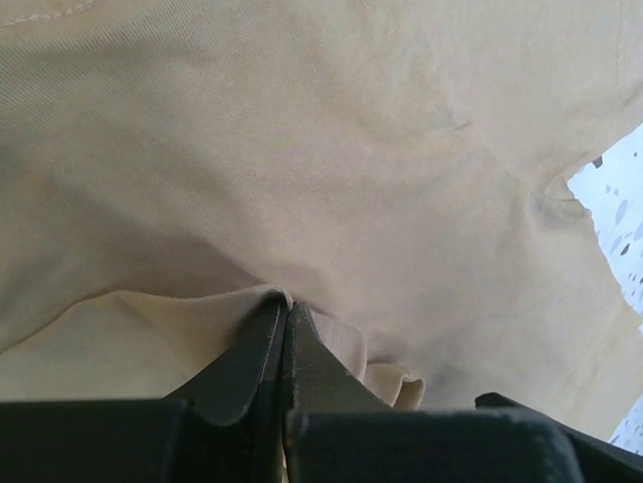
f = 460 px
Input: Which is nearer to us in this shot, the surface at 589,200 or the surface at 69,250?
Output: The surface at 69,250
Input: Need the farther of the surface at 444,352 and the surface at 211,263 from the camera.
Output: The surface at 444,352
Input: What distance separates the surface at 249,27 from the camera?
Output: Roughly 13.9 cm
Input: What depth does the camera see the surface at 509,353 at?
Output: Roughly 31.5 cm
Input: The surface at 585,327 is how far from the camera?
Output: Roughly 37.5 cm
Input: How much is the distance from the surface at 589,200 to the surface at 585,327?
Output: Roughly 12.6 cm
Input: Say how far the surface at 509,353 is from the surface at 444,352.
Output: Roughly 7.5 cm
